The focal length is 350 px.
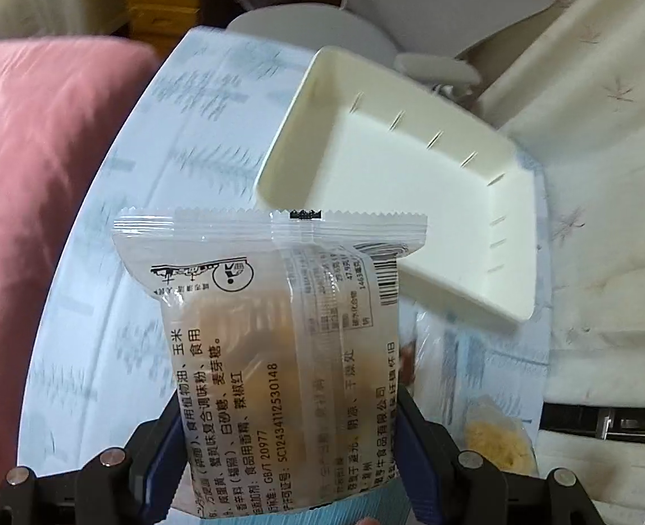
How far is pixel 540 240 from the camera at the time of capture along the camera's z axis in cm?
49.2

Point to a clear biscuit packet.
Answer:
(273,327)

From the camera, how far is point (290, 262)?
0.309ft

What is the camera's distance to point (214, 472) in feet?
0.284

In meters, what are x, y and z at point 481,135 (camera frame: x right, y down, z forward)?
(0.215, -0.174, 0.411)

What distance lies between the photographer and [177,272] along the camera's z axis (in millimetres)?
91

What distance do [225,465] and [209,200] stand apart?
0.312 meters

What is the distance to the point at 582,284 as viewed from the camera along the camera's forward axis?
40.5 centimetres

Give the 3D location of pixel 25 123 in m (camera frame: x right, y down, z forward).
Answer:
(-0.536, -0.285, 0.429)

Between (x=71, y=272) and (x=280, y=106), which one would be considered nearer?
(x=71, y=272)

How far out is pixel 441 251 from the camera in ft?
1.366

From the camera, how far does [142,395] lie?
0.280 m

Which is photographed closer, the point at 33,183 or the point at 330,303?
the point at 330,303

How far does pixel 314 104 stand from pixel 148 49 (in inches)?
18.52

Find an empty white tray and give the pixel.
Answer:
(402, 175)

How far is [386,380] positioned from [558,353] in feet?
1.572

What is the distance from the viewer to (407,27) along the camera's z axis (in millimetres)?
712

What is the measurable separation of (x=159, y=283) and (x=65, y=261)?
11.84 inches

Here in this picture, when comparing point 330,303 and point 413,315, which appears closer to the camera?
point 330,303
